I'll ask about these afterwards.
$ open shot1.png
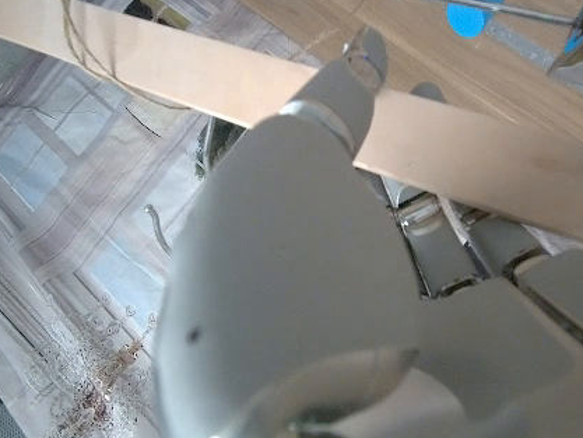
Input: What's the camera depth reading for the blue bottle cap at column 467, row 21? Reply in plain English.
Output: Measured from the camera, the blue bottle cap at column 467, row 21 is 274 mm away.
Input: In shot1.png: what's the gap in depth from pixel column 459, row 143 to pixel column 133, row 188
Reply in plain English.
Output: From the camera, pixel column 133, row 188 is more distant than pixel column 459, row 143 by 585 mm.
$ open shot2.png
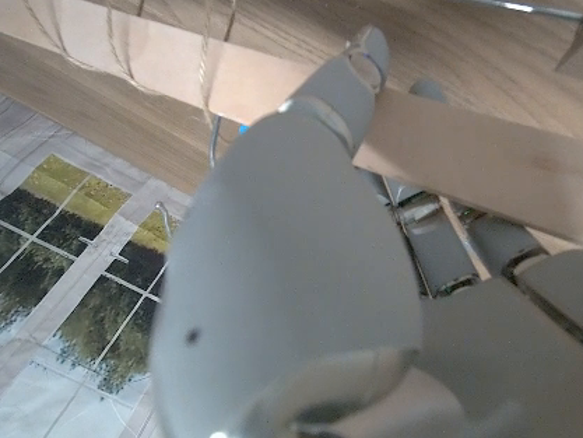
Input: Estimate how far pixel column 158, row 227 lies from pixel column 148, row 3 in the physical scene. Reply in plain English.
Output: The estimated distance from pixel column 158, row 227 to pixel column 148, row 3 is 350 mm.
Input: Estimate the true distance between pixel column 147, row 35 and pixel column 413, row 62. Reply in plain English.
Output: The segment joining pixel column 147, row 35 and pixel column 413, row 62 has a length of 168 mm.
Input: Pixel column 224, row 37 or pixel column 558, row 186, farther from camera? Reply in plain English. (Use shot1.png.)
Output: Between pixel column 224, row 37 and pixel column 558, row 186, the more distant from the lens is pixel column 224, row 37.
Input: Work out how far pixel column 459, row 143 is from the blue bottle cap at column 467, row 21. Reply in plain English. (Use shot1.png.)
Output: The distance separating pixel column 459, row 143 and the blue bottle cap at column 467, row 21 is roughly 245 mm.
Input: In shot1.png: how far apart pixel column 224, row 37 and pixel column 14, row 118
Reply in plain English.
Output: Pixel column 14, row 118 lies at a distance from pixel column 224, row 37 of about 501 mm.
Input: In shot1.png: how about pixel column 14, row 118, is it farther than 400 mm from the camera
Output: yes
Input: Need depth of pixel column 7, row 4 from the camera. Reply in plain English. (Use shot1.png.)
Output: The camera sees pixel column 7, row 4 at a depth of 210 mm.
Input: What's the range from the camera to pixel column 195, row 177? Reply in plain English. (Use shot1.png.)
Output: The depth at pixel column 195, row 177 is 659 mm.
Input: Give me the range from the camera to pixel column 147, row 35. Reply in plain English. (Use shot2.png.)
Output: Pixel column 147, row 35 is at a depth of 172 mm.
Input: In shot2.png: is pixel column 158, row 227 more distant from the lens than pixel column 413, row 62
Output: yes
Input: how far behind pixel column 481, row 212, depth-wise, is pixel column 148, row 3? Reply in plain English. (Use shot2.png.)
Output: Seen from the camera, pixel column 148, row 3 lies further off than pixel column 481, row 212 by about 203 mm.
